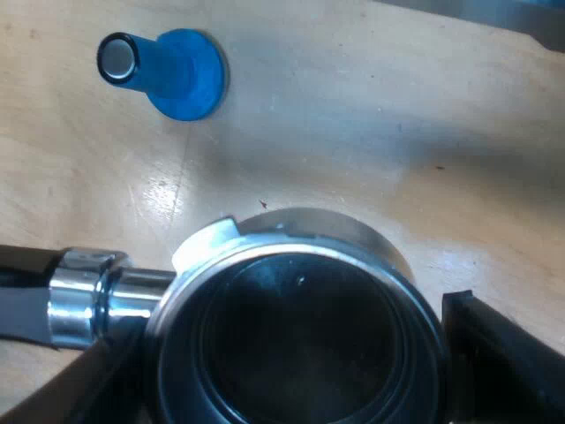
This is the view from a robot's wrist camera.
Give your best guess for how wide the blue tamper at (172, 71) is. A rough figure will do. Around 0.04 m, I'd say.
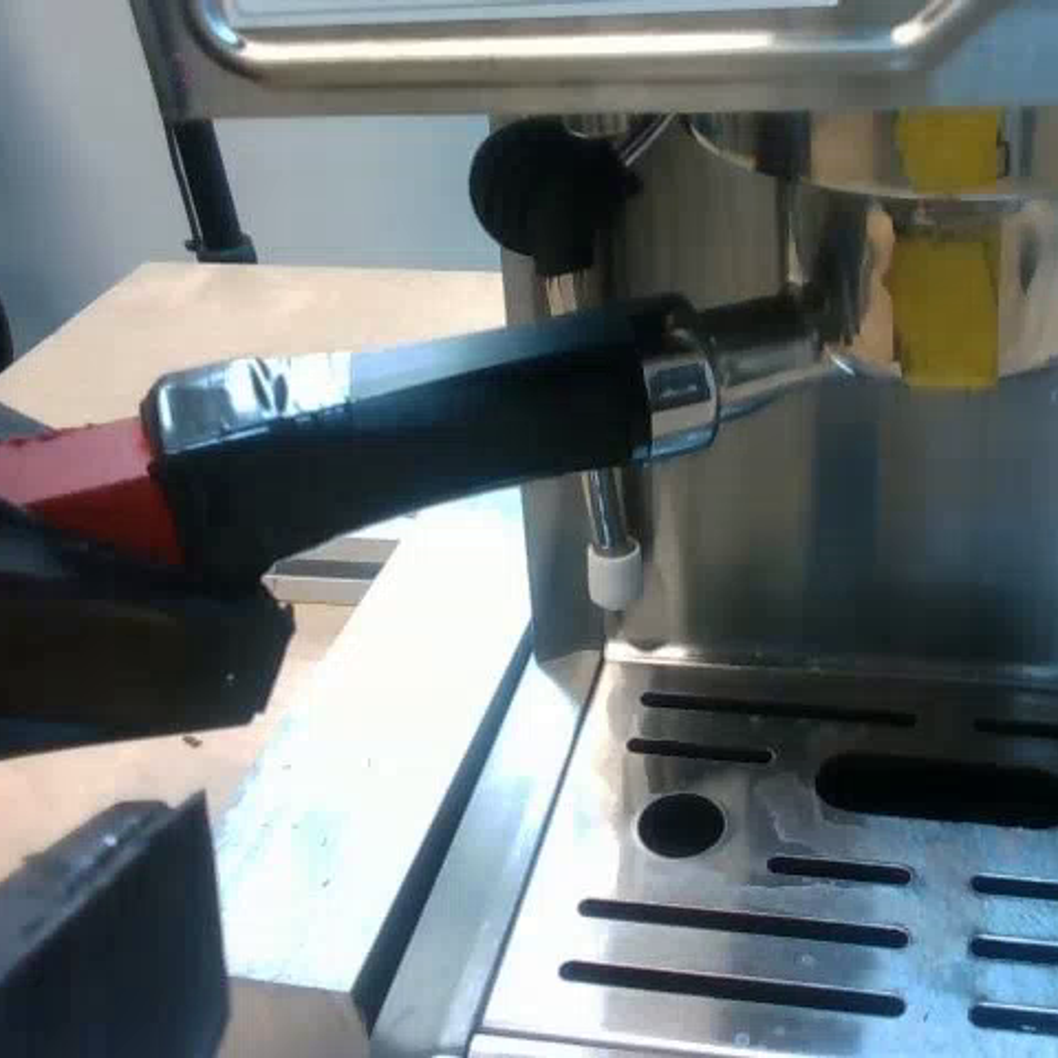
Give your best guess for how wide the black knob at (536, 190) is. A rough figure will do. Around 0.03 m, I'd say.
